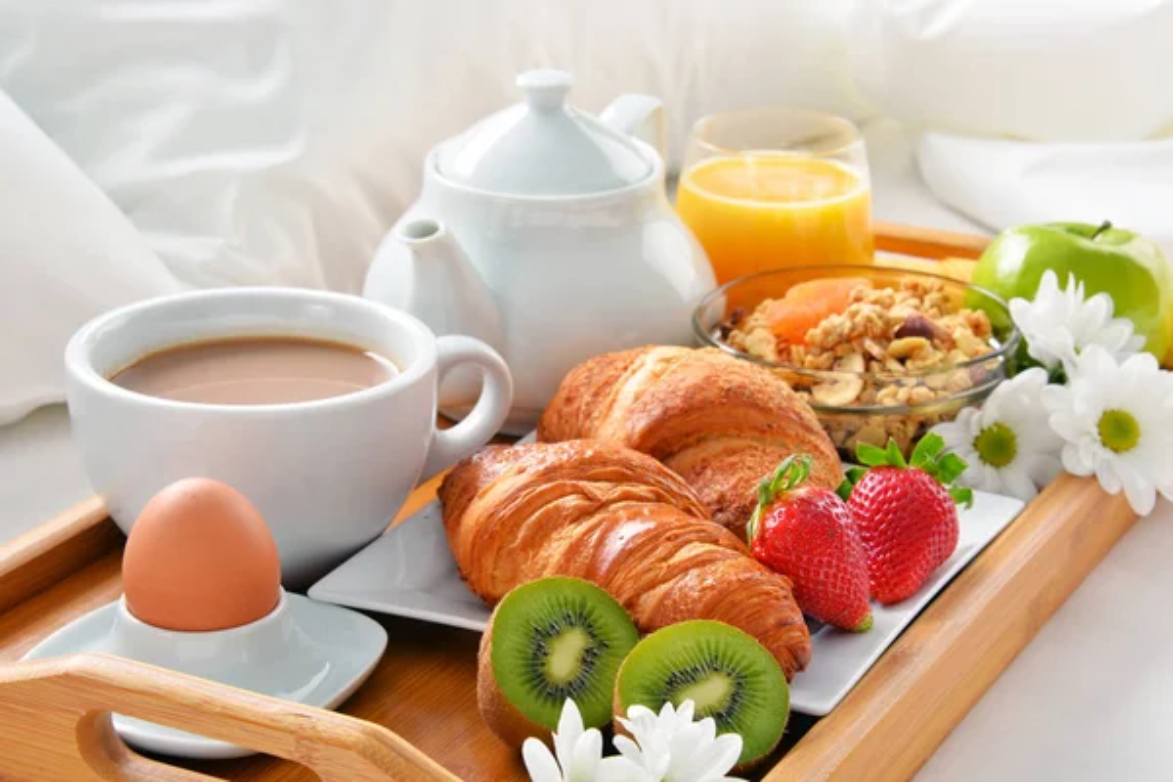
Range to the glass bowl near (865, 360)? 892 mm
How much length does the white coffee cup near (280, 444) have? 135 mm
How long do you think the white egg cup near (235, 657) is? 106 mm
